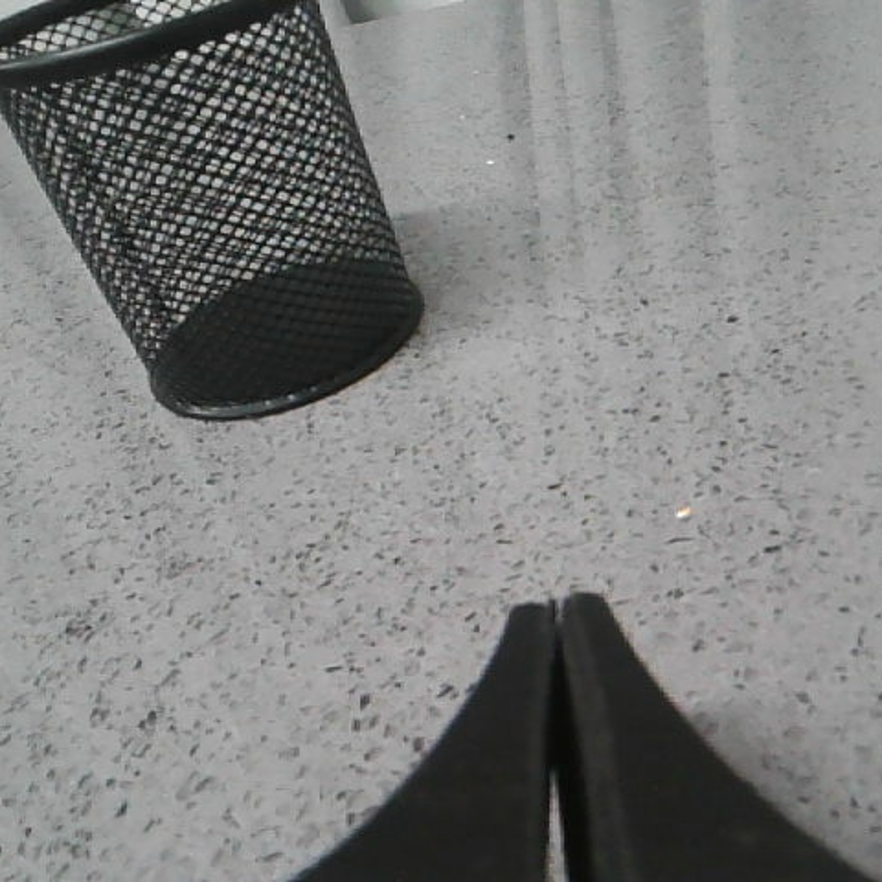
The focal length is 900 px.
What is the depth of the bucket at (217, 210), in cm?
22.1
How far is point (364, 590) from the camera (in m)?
0.18
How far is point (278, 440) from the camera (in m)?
0.23
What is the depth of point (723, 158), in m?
0.32
